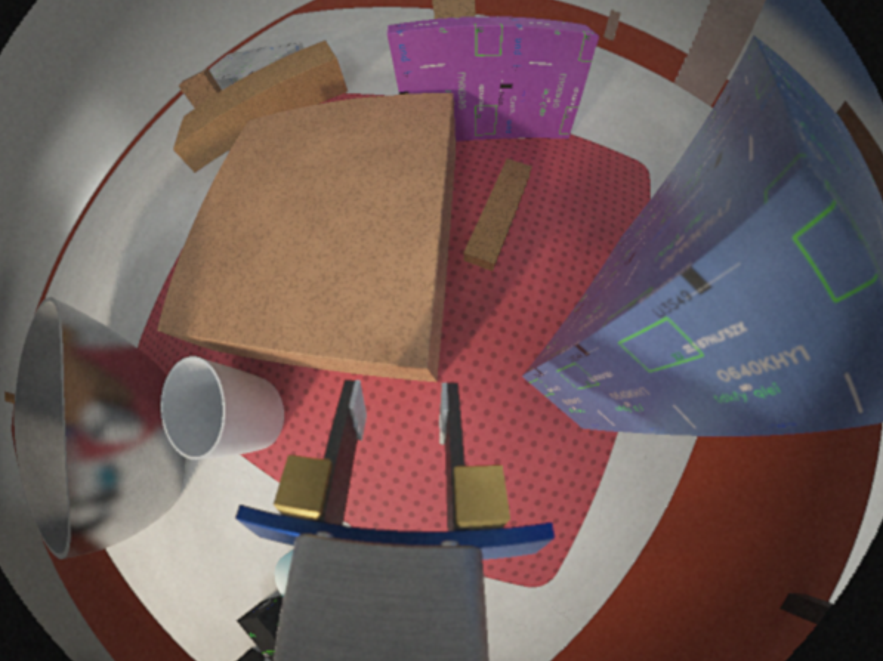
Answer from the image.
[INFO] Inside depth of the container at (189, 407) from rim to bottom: 6.5cm
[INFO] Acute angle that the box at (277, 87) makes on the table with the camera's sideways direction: 24 degrees
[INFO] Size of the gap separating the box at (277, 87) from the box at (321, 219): 9.6cm
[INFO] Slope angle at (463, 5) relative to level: 90 degrees
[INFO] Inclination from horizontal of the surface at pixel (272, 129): 0 degrees
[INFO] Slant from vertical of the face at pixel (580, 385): 0 degrees
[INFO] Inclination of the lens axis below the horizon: 75 degrees
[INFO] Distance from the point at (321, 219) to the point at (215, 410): 17.6cm
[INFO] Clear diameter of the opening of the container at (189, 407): 6.3cm
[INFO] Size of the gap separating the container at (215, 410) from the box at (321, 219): 1.2cm
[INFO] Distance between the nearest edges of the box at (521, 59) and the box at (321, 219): 0.8cm
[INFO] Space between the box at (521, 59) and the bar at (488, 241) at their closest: 4.4cm
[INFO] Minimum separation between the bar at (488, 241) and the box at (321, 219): 1.3cm
